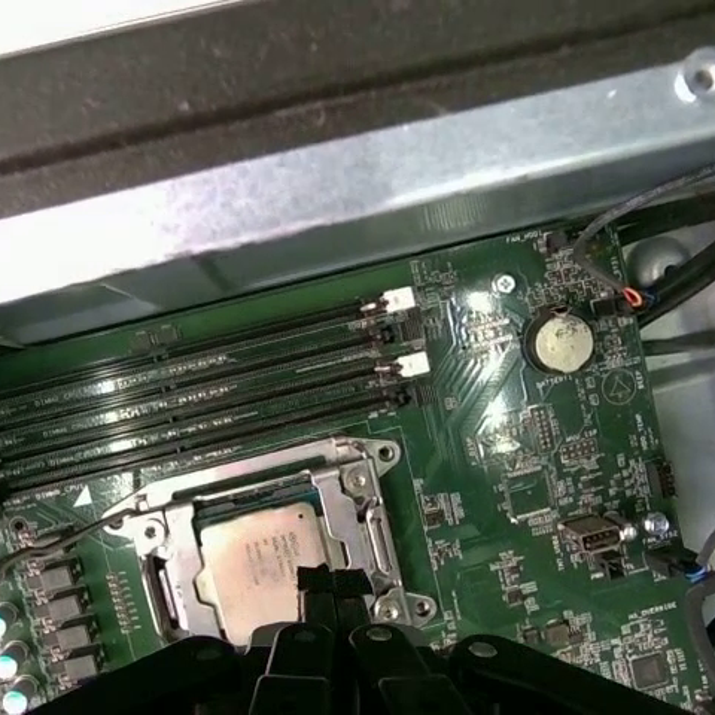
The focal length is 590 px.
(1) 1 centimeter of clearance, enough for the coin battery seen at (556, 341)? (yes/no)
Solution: No.
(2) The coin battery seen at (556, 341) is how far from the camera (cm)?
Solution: 19.7 centimeters.
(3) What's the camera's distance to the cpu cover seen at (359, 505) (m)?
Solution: 0.198 meters.
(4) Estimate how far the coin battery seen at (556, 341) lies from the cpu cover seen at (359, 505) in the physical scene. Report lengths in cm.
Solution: 8.6 centimeters.
